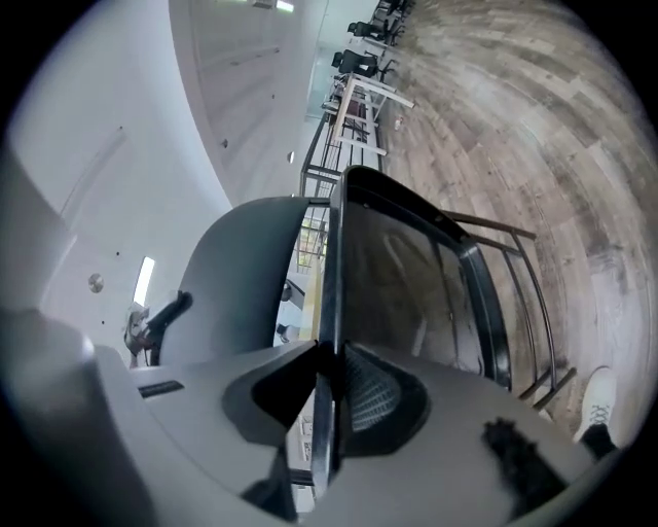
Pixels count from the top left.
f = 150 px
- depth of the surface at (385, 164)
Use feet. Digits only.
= 6
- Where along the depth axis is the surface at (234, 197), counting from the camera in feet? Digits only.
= 7
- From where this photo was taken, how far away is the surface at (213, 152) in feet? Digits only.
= 4
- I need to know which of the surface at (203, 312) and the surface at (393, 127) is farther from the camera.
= surface at (393, 127)
